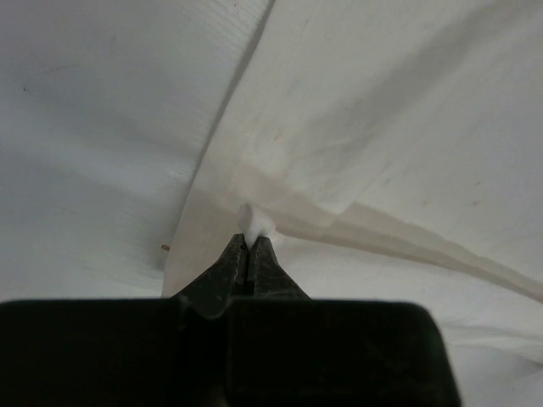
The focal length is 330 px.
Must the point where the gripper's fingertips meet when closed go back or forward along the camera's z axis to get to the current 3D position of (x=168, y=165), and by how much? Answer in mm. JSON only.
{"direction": "forward", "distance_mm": 24}

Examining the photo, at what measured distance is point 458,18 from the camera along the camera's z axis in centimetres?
17.0

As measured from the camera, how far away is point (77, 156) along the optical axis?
160mm

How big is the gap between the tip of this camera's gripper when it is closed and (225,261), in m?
0.041

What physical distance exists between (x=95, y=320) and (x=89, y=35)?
141 mm

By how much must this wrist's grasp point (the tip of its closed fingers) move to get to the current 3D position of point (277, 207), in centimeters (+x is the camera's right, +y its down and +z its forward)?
(1.3, -1.6, 5.3)

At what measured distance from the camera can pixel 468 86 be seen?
19.4 cm

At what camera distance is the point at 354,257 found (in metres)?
0.244

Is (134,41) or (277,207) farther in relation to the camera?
(277,207)

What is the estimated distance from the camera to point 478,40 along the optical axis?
7.04 inches

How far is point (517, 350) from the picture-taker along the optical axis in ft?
1.397

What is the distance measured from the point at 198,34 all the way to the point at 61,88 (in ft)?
0.210

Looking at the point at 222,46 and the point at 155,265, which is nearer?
the point at 222,46

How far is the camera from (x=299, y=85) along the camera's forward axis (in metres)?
0.166

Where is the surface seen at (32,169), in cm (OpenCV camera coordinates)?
(-11.1, -1.8, 15.8)

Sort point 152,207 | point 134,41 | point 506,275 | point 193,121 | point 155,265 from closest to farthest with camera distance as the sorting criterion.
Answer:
1. point 134,41
2. point 193,121
3. point 152,207
4. point 155,265
5. point 506,275

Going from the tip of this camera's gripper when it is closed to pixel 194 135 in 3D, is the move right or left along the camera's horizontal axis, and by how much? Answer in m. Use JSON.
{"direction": "left", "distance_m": 0.030}

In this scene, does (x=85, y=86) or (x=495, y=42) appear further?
(x=495, y=42)

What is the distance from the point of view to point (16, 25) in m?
0.128

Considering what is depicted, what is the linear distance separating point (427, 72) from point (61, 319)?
0.203 metres

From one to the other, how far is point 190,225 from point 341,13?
135mm

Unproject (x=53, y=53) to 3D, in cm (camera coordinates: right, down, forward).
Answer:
(-8.7, -6.3, 13.5)

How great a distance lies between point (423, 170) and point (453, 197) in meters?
0.042

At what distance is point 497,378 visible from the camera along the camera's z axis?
0.474 meters

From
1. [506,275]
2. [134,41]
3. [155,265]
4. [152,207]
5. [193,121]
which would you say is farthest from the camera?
[506,275]

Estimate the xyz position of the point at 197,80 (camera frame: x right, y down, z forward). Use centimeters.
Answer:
(-3.2, -5.9, 15.5)

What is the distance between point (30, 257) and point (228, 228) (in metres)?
0.111
